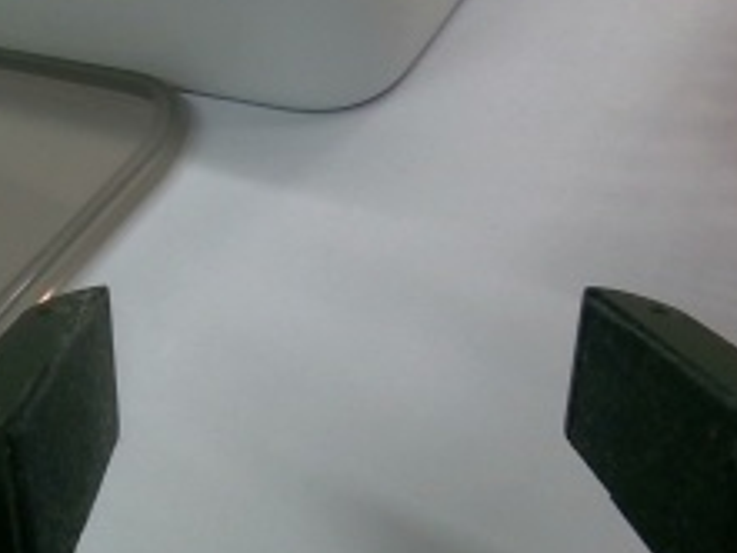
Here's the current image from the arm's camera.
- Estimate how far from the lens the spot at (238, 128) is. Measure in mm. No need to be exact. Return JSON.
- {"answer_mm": 234}
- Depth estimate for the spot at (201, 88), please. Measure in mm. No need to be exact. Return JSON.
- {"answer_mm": 241}
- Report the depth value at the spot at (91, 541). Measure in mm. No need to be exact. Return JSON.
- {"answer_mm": 144}
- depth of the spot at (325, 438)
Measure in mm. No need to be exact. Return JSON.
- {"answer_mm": 156}
